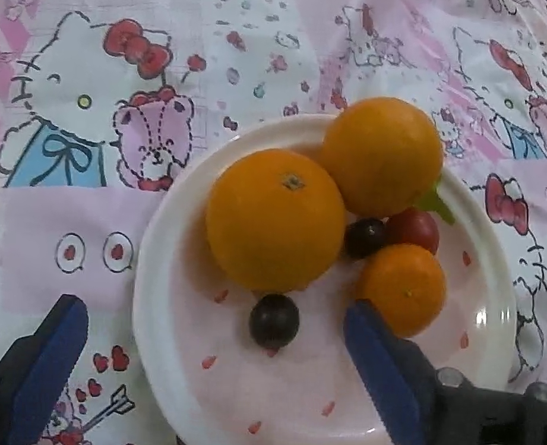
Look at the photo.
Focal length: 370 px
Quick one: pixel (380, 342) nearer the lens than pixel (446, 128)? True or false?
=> True
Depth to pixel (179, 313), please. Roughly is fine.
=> 15 cm
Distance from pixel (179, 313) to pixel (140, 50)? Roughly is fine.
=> 16 cm
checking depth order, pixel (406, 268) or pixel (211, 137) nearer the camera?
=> Pixel (406, 268)
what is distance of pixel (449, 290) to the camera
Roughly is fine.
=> 19 cm
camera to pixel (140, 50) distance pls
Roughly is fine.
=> 19 cm
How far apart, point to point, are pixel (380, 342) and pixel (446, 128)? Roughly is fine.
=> 19 cm
